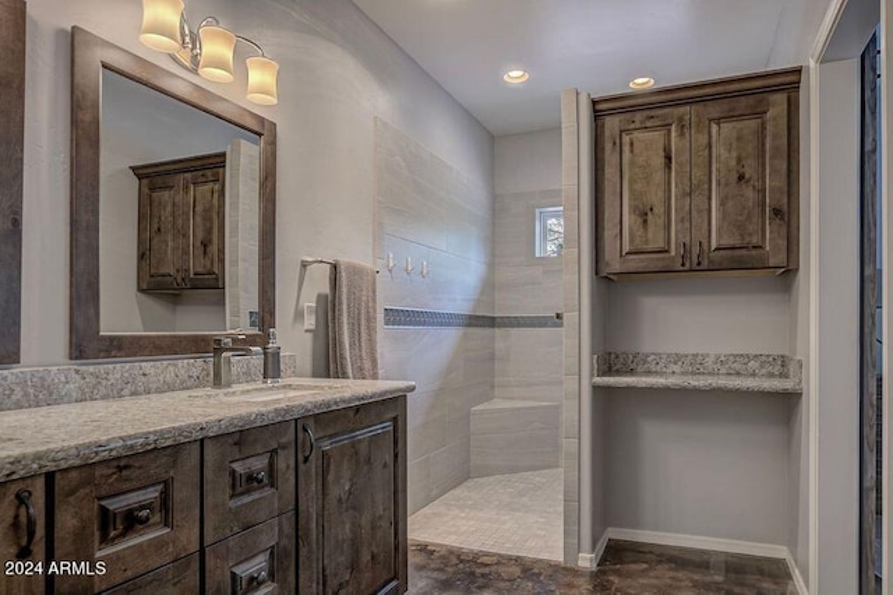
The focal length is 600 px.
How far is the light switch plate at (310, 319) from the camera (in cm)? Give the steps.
Edge pixels: (309, 302), (309, 331)
Physical size ≈ 13.5 cm
Size in pixels = 331 - 302 = 29 px
Depth = focal length × physical size / size in pixels = 600 × 13.5 / 29 = 279.3 cm
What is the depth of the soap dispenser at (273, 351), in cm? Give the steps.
Edge pixels: (271, 327), (272, 382)
Physical size ≈ 21.2 cm
Size in pixels = √((272 - 271)² + (382 - 327)²) = 55 px
Depth = focal length × physical size / size in pixels = 600 × 21.2 / 55 = 231.3 cm
